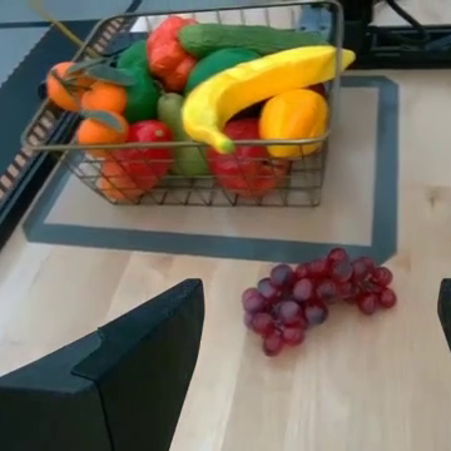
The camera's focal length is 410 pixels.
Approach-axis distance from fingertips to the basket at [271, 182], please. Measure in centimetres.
Looks like 30.5 centimetres.
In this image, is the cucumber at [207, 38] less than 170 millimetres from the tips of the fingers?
no
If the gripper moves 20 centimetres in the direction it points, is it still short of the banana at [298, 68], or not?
yes
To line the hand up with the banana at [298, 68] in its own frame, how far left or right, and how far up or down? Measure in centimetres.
Go 0.2 centimetres right and 6.8 centimetres up.
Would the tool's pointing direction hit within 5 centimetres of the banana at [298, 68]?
no
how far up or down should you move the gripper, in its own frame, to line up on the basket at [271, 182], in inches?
Shift 1.6 inches down.
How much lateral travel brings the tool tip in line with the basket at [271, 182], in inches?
It comes to 0.9 inches left.
